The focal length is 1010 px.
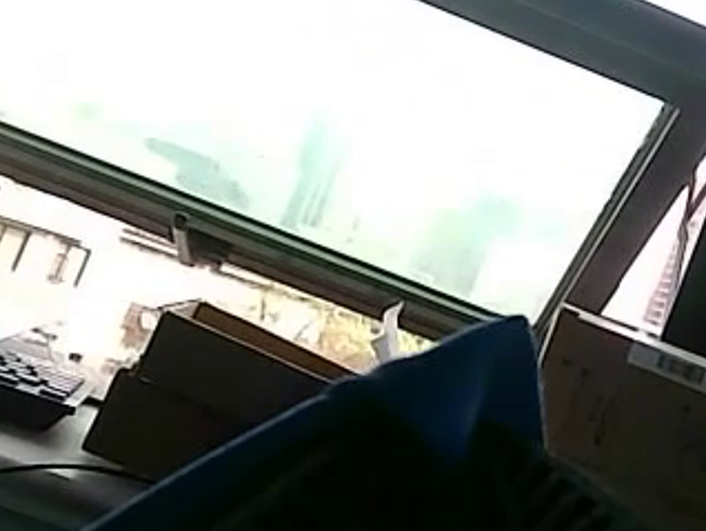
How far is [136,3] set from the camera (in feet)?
3.13

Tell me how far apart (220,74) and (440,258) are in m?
0.30

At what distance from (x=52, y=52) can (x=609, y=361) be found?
0.63 m

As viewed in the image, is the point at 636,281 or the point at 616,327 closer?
the point at 616,327

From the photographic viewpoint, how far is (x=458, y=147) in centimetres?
98.7

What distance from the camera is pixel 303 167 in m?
1.05

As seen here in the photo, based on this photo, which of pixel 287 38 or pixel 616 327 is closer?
pixel 616 327

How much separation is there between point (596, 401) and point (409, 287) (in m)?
0.43

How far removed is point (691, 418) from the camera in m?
0.67

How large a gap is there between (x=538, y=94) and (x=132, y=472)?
502 millimetres

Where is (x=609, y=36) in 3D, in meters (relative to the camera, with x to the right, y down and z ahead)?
(0.216, -0.194, 0.833)

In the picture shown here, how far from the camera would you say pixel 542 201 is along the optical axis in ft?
3.31

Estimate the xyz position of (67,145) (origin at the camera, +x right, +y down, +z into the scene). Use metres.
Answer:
(-0.294, -0.125, 1.100)

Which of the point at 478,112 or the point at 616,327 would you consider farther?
the point at 478,112

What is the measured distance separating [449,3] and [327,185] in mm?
280

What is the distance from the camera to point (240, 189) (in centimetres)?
109.2

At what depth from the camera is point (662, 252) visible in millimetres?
921

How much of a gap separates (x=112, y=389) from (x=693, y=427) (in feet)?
1.25

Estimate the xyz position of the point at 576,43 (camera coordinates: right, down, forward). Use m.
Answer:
(0.188, -0.188, 0.836)

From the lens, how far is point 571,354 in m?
0.68

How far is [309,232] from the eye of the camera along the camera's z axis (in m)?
1.11
